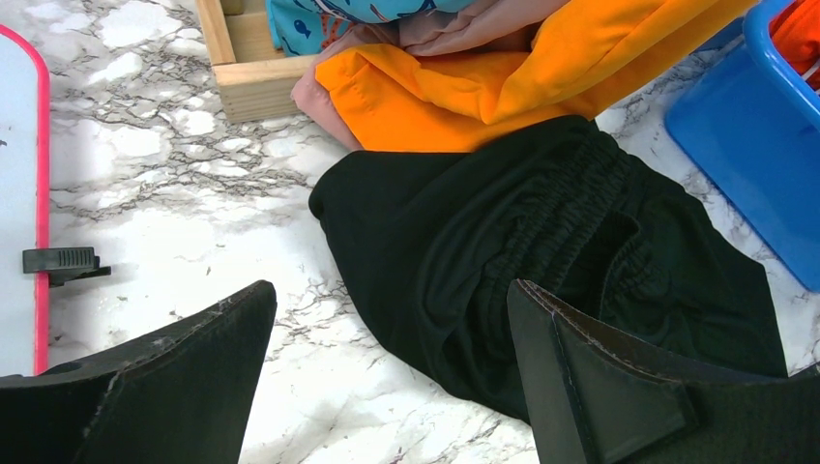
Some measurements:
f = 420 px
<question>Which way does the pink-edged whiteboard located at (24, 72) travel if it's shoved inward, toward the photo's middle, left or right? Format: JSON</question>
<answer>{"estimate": "right"}</answer>
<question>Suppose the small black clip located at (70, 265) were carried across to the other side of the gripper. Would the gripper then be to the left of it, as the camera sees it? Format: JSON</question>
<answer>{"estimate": "yes"}</answer>
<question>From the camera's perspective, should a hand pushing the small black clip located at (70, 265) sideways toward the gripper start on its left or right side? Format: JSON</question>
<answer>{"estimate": "left"}</answer>
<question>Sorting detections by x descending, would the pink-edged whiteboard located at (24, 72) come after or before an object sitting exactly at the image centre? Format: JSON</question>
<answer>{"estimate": "after"}</answer>
